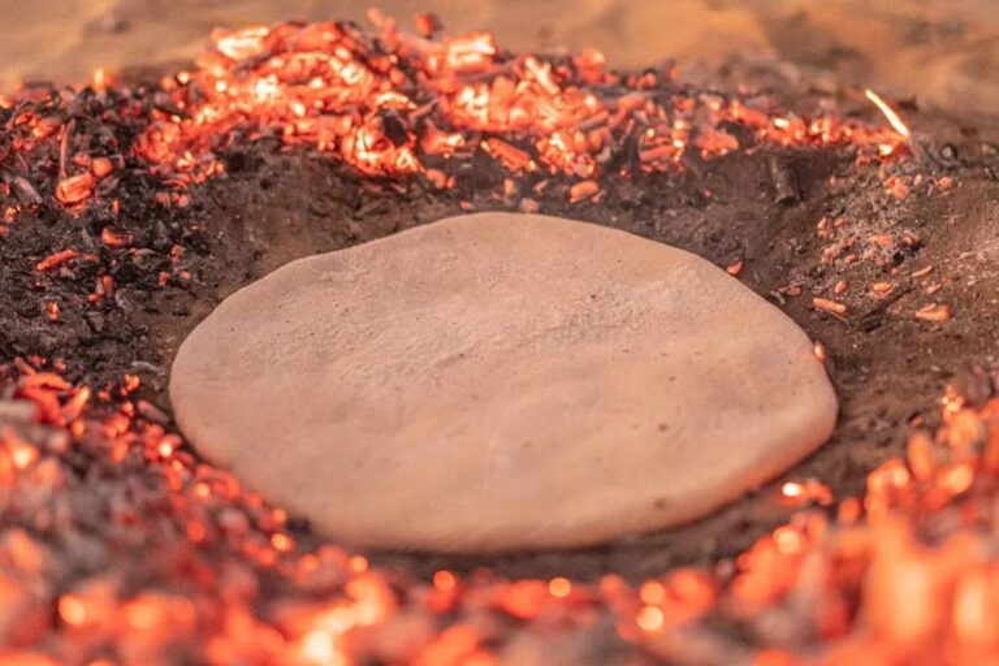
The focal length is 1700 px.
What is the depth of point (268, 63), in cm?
106.8
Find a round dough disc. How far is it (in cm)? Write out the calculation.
Position in the image: (498, 385)
Opposite edges: (171, 385), (831, 390)
Apparent size = √((831 − 171)² + (390 − 385)²) = 660 px
Actual size ≈ 32.0 cm
Depth = focal length × actual size ÷ apparent size = 1700 × 32.0 ÷ 660 = 82.4 cm
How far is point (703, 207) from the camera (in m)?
1.013
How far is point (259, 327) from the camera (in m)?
0.874
